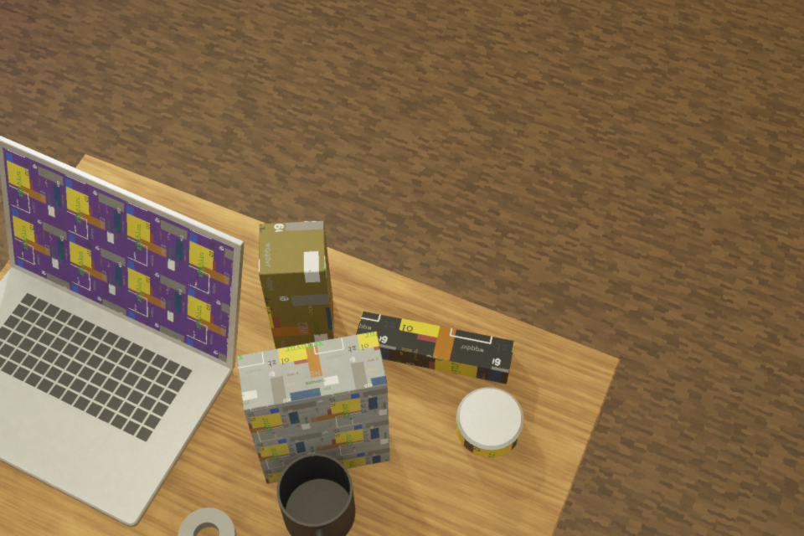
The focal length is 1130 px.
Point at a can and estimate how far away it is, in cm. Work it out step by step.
Position in the image: (489, 422)
Edges: (484, 457), (494, 388)
Apparent size = sqrt((494 - 484)^2 + (457 - 388)^2) = 70 px
Physical size ≈ 8.8 cm
Depth = focal length * physical size / apparent size = 1130 * 8.8 / 70 = 142.1 cm
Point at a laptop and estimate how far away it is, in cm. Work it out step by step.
Position in the image: (107, 332)
Edges: (22, 472), (141, 197)
Apparent size = sqrt((141 - 22)^2 + (472 - 197)^2) = 300 px
Physical size ≈ 37.9 cm
Depth = focal length * physical size / apparent size = 1130 * 37.9 / 300 = 142.8 cm
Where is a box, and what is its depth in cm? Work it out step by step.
Position in the image: (440, 347)
Edges: (429, 368), (438, 326)
Apparent size = sqrt((438 - 429)^2 + (368 - 326)^2) = 43 px
Physical size ≈ 5.6 cm
Depth = focal length * physical size / apparent size = 1130 * 5.6 / 43 = 147.2 cm
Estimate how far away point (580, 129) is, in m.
2.815
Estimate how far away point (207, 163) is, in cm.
276.6
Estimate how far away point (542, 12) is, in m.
3.014
